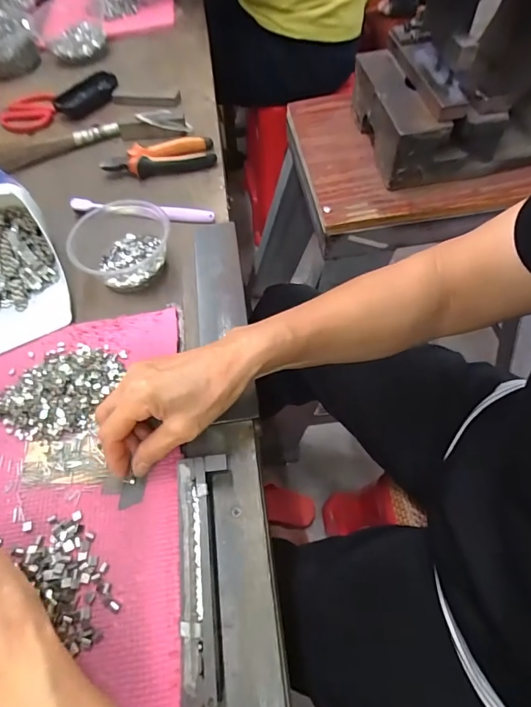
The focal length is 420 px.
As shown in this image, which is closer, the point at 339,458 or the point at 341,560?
the point at 341,560

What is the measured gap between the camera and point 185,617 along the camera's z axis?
0.270m

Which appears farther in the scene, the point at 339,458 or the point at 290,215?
the point at 339,458

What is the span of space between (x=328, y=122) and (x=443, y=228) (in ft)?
0.845

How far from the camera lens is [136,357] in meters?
0.394

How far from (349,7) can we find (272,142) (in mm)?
372

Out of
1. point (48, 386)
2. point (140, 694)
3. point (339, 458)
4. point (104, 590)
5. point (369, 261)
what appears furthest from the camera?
point (339, 458)

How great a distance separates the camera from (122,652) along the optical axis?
0.915 ft

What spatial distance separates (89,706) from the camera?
211mm

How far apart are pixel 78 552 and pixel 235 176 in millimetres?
1558

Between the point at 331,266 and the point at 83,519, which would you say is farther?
the point at 331,266

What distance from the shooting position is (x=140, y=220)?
0.494 metres

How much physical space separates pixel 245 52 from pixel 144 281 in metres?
0.915

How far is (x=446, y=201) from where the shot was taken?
0.542m

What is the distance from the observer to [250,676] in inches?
10.92

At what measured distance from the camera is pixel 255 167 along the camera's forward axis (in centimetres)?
133.9

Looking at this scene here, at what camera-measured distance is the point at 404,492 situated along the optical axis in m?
0.569

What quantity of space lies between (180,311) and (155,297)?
3.9 cm

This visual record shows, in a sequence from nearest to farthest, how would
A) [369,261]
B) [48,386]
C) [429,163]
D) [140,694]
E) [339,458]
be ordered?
[140,694], [48,386], [429,163], [369,261], [339,458]

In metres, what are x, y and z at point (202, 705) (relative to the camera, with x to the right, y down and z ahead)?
(-0.038, 0.207, 0.249)

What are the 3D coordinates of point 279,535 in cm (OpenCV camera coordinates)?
(2.7, 37.0, 86.5)

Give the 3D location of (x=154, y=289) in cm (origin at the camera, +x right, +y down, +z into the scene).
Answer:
(-12.2, -7.1, 44.6)

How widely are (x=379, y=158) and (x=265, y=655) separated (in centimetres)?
56.2
